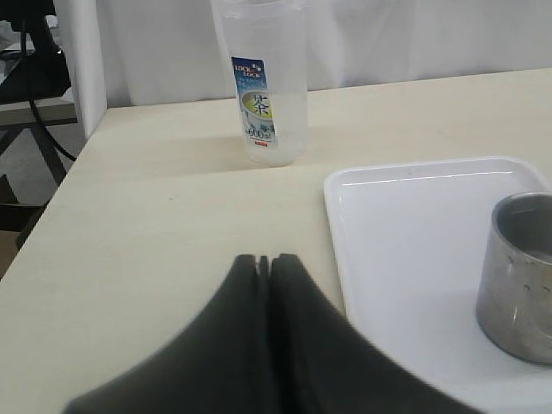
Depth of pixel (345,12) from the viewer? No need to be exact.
61 centimeters.
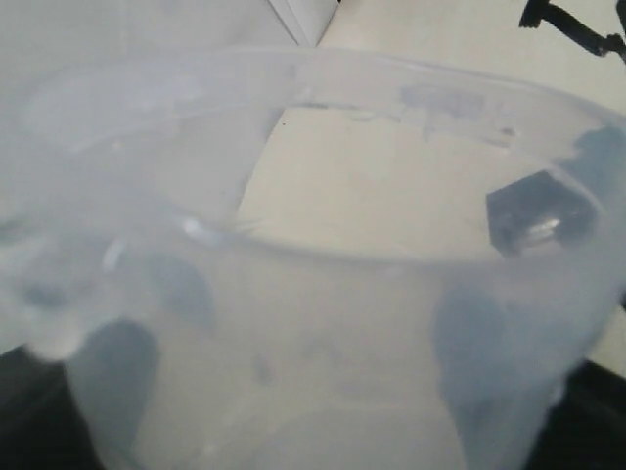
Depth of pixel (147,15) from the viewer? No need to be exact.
56 centimeters.
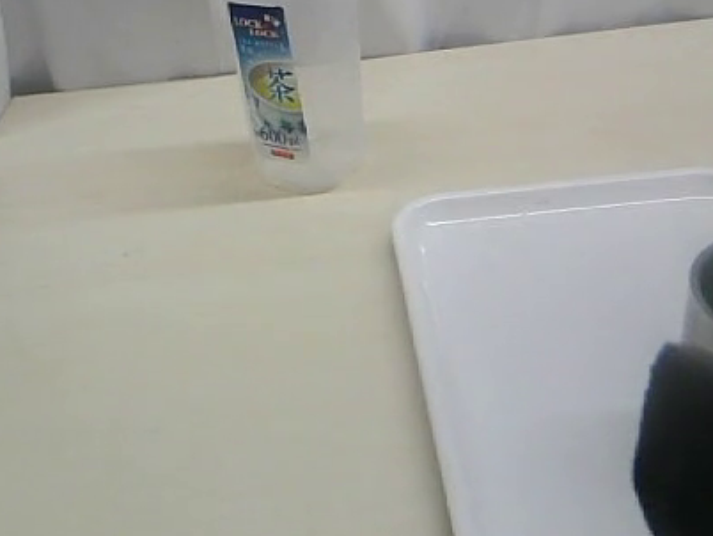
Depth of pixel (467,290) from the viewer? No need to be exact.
43 centimeters.
